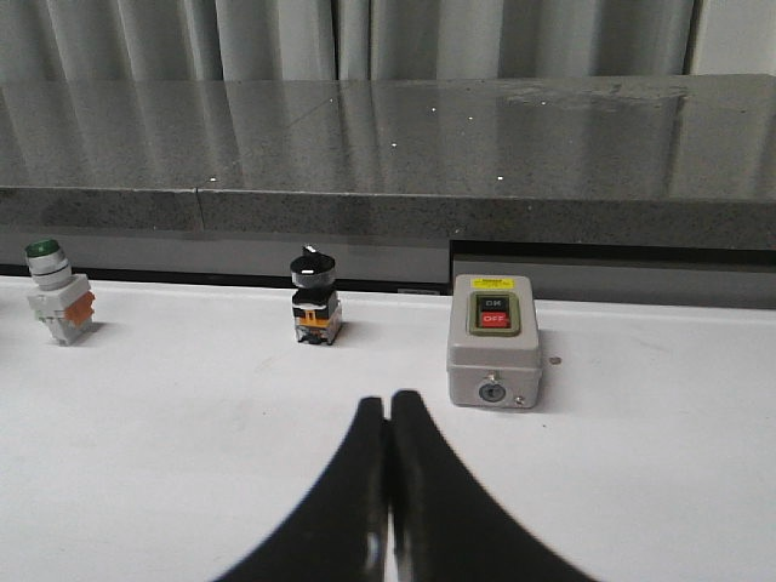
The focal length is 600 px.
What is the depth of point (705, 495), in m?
0.323
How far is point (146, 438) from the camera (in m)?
0.381
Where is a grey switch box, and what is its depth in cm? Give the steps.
Pixel: (494, 354)
Edges: (448, 340), (538, 342)
Apparent size = √((538 - 448)² + (342 - 340)²) = 90 px
Actual size ≈ 5.6 cm
Distance = focal length × actual size / apparent size = 600 × 5.6 / 90 = 37.3 cm
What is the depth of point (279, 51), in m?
1.080
